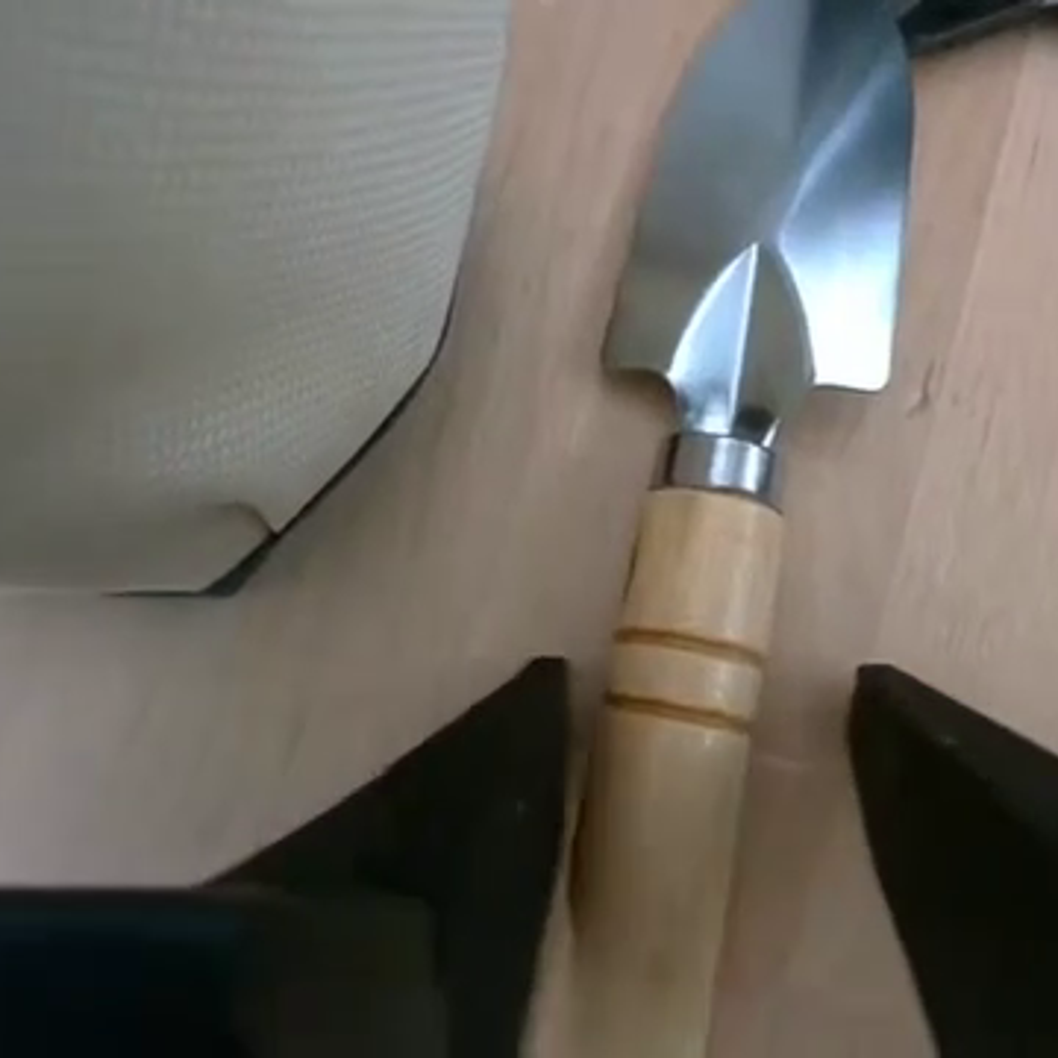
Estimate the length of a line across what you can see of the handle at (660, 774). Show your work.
Actual span ~ 1.6 cm
Edges: (591, 764), (742, 787)
Span in pixels = sqrt((742 - 591)**2 + (787 - 764)**2) = 153 px
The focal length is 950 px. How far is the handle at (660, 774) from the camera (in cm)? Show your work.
Distance = focal length * actual span / span in pixels = 950 * 1.6 / 153 = 9.9 cm
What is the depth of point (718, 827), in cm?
9.6
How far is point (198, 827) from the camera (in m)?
0.102
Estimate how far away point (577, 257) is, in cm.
11.2
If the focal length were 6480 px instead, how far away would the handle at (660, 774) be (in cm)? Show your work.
Distance = focal length * actual span / span in pixels = 6480 * 1.6 / 153 = 67.8 cm
